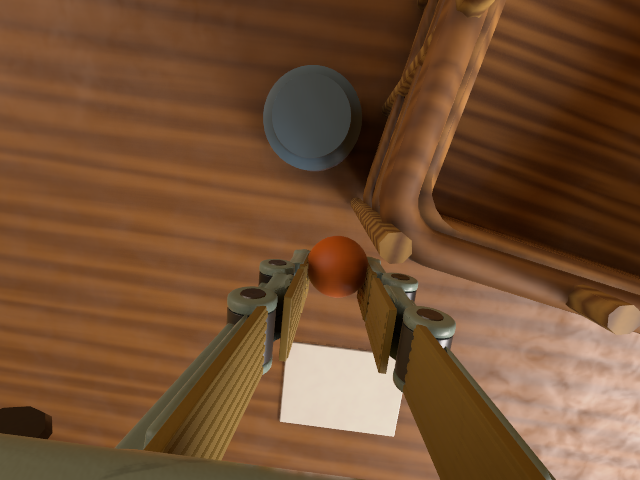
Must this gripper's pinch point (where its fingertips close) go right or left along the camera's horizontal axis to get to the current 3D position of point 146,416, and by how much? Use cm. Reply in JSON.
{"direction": "left", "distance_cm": 5.2}

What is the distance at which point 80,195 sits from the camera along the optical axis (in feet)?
1.320

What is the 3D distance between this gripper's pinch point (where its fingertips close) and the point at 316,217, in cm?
20.5

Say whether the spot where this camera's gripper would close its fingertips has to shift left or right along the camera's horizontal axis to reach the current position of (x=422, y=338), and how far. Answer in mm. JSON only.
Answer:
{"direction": "right", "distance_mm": 28}

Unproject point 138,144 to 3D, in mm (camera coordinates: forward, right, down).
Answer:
(384, -238, -125)

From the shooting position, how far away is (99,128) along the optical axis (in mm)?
382

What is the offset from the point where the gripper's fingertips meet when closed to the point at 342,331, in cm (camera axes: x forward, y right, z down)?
(22.8, 2.2, 10.2)

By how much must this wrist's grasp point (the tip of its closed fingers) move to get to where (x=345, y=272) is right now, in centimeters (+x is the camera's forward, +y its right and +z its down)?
(-1.8, 0.5, -1.0)

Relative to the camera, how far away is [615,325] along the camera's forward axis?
5.49 inches

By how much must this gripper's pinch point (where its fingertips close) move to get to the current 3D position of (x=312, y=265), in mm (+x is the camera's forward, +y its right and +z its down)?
(-10, -15, -14)

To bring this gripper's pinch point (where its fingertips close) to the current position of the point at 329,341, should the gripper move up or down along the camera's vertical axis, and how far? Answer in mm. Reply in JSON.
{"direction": "down", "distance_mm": 118}

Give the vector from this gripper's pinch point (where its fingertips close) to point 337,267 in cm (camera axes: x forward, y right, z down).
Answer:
(-1.8, 0.1, -1.4)

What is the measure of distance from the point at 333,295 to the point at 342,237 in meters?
0.038

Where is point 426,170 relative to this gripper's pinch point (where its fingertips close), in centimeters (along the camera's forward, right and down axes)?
(-4.1, 4.7, -6.7)

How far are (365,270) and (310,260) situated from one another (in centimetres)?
3.6

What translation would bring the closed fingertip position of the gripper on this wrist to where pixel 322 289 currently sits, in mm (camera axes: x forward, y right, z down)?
(-10, -9, 1)

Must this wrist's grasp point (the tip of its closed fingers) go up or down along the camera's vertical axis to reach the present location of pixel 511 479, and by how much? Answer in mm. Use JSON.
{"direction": "down", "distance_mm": 18}

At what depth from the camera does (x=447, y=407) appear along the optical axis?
0.086 meters

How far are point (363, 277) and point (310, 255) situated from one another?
3.7 centimetres

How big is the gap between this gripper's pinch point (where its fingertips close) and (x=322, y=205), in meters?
0.206
